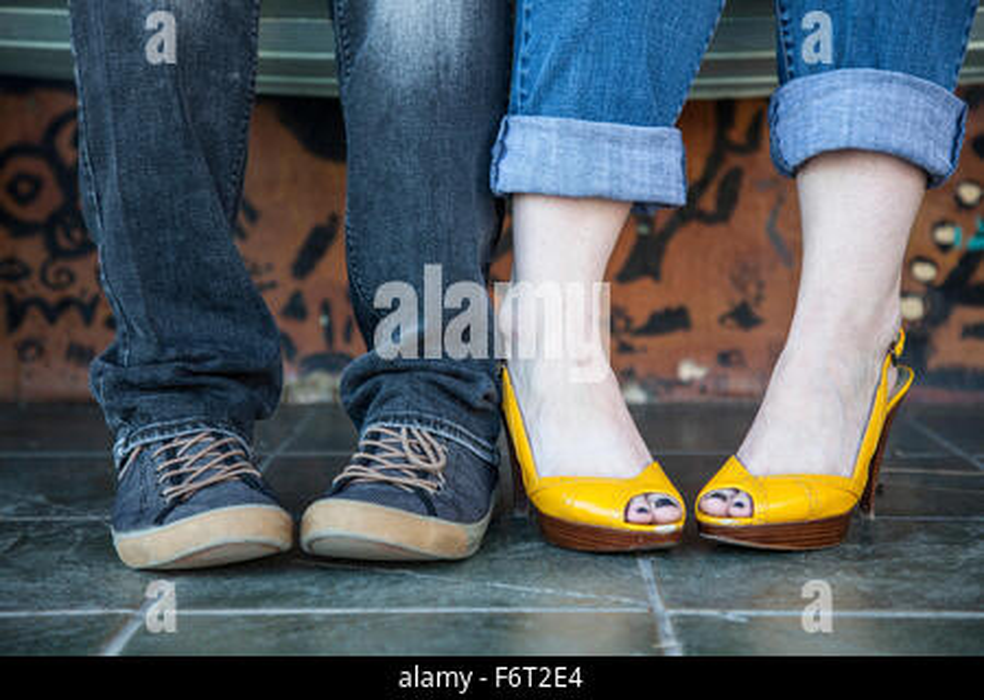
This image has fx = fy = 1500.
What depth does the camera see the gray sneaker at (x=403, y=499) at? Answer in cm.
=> 95.8 cm.
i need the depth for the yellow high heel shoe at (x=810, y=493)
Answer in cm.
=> 97.4 cm.
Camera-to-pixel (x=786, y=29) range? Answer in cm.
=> 103.3 cm.
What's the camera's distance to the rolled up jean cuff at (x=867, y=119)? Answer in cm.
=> 98.2 cm.
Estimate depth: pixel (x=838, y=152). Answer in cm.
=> 100.5 cm.
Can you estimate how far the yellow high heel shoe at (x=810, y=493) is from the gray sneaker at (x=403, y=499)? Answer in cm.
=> 26.4 cm.
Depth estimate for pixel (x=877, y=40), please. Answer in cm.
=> 99.2 cm.
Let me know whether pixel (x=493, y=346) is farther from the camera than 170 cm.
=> No.
